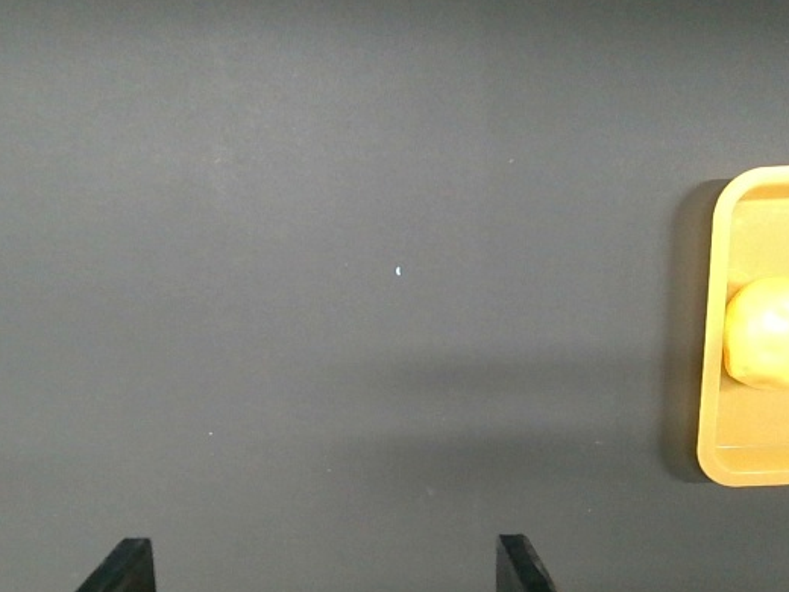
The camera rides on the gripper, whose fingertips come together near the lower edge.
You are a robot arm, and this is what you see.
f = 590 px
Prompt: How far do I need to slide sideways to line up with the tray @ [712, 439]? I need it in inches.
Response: About 11.9 inches to the right, I think.

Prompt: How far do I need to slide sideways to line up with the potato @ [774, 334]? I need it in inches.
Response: About 12.7 inches to the right, I think.

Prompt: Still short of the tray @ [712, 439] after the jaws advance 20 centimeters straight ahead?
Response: yes

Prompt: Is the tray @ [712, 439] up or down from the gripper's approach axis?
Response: The gripper should go down.

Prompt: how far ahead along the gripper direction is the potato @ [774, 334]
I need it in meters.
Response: 0.287 meters ahead.

